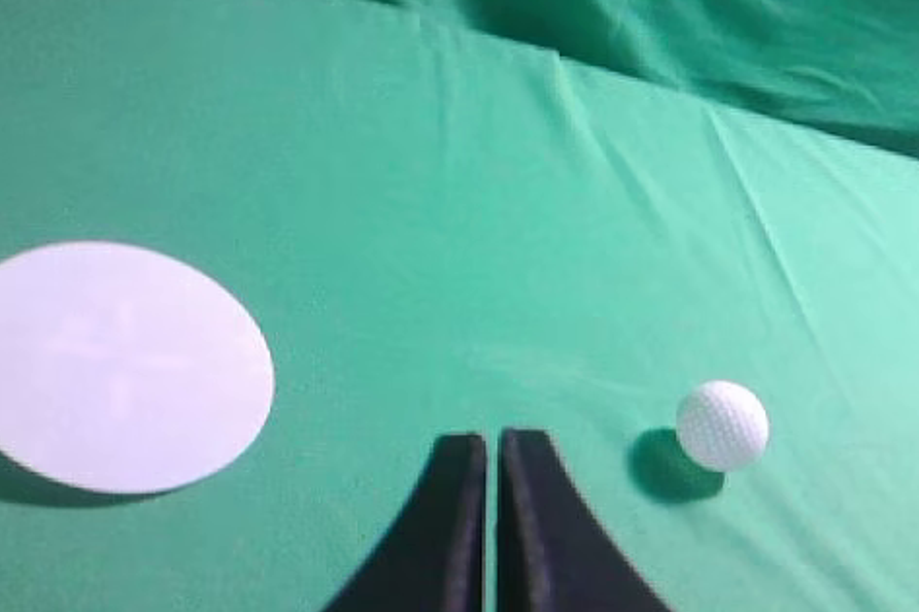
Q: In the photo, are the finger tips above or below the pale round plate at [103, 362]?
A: below
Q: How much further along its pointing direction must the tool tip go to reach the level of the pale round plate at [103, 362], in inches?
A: 8.7 inches
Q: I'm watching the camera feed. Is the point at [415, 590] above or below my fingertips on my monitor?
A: below
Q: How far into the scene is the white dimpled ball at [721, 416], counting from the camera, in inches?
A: 16.3 inches
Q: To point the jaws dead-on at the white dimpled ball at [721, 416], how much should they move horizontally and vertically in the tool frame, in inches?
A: right 3.9 inches, down 5.6 inches
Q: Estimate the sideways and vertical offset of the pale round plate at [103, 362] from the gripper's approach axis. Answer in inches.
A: left 5.7 inches, down 3.7 inches
